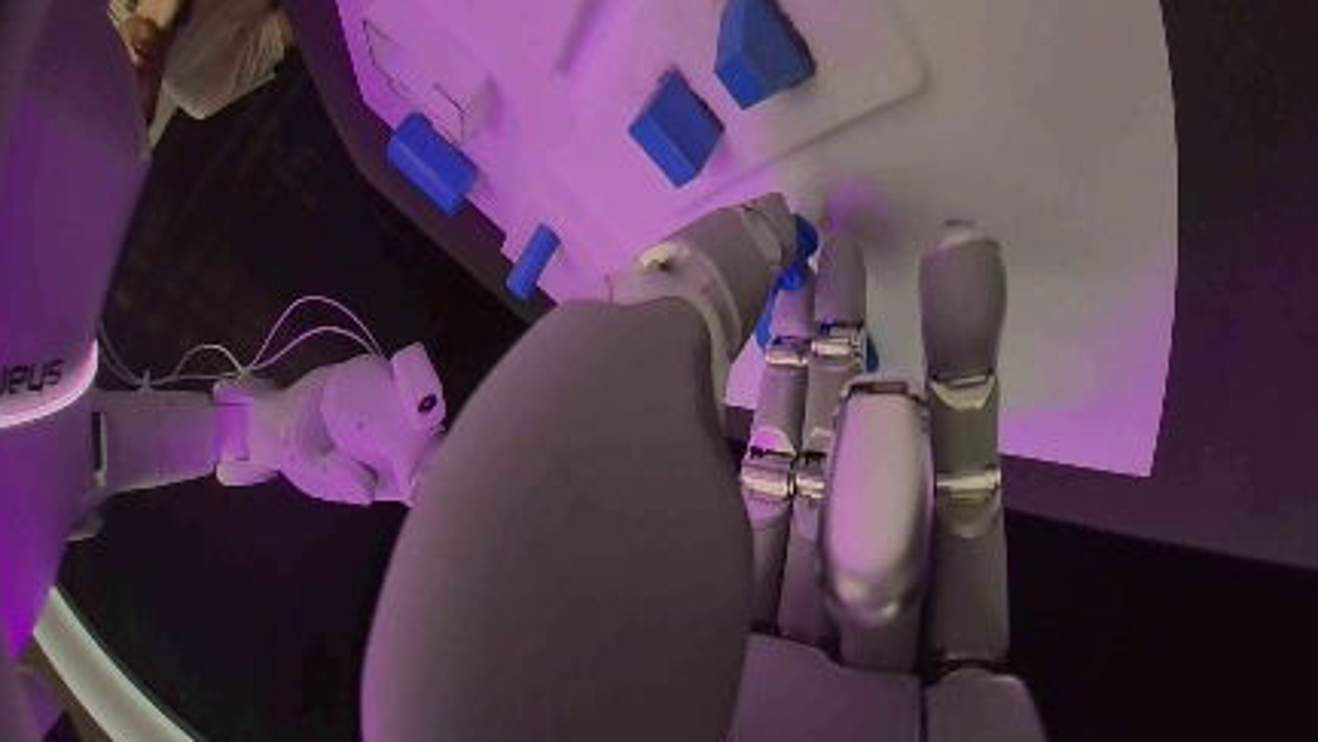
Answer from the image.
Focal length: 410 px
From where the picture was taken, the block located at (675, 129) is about 10cm away.
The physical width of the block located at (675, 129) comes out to 2cm.
